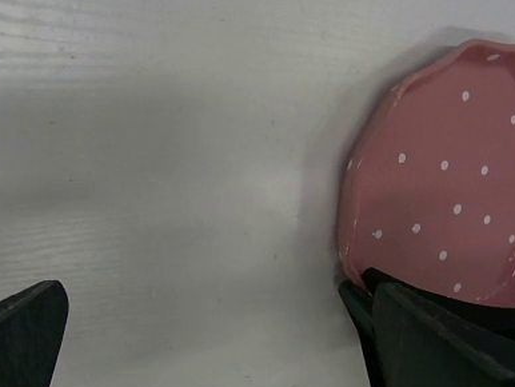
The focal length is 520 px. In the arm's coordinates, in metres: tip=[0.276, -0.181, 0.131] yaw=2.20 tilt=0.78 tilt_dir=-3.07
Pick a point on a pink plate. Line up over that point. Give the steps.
Pink plate: at (464, 164)
Spot straight below the gripper: (118, 217)
Gap right in the picture: about 0.217 m
Gap up in the picture: about 0.015 m
Picture right, in the arm's axes = (cos(yaw), sin(yaw)) = (cos(2.20), sin(2.20)) = (-0.589, 0.808)
Picture up, in the arm's axes = (-sin(yaw), cos(yaw)) = (-0.808, -0.589)
Move = gap right * picture right + gap up * picture up = 0.217 * (-0.589, 0.808) + 0.015 * (-0.808, -0.589) = (-0.140, 0.167) m
Goal = tip + move = (0.276, -0.181) + (-0.140, 0.167) = (0.136, -0.014) m
Length of the move = sqrt((-0.140)^2 + 0.167^2) = 0.218 m
Lined up before the move (within 0.02 m)? 0.218 >= 0.02, so no
